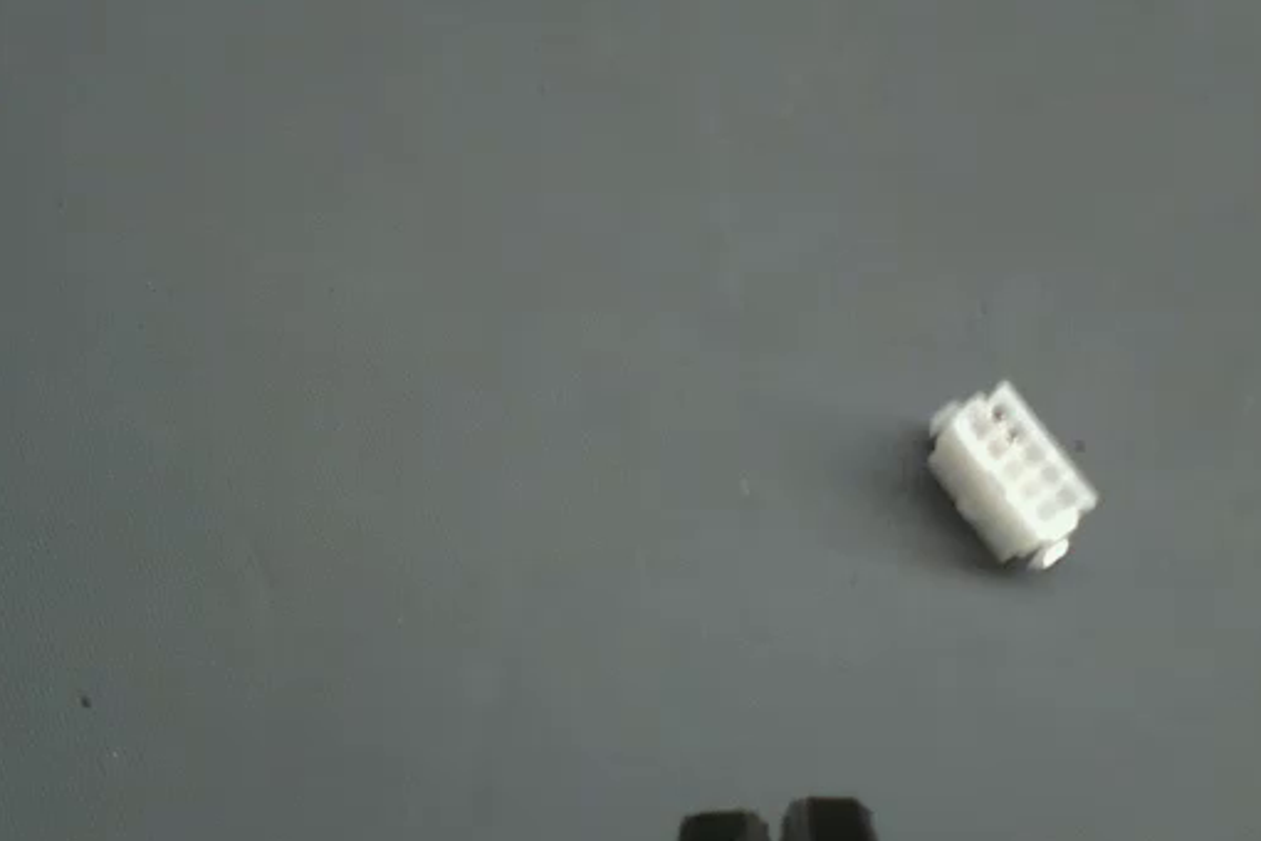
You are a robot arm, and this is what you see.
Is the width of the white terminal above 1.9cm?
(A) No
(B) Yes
(B)
